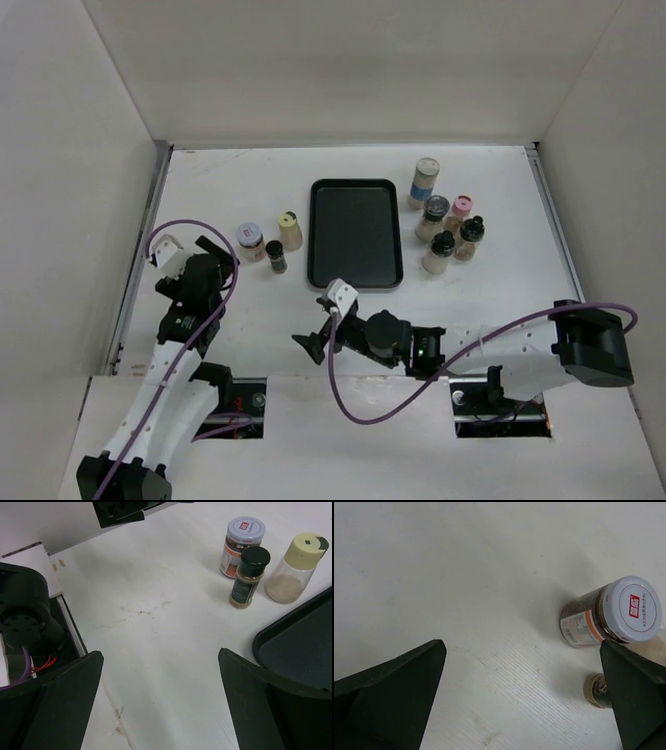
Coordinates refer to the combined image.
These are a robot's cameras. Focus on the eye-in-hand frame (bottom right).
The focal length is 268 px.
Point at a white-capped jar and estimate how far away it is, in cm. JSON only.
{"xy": [617, 612], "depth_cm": 23.2}
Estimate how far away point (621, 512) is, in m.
0.39
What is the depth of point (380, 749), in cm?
8.8
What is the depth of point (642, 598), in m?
0.25
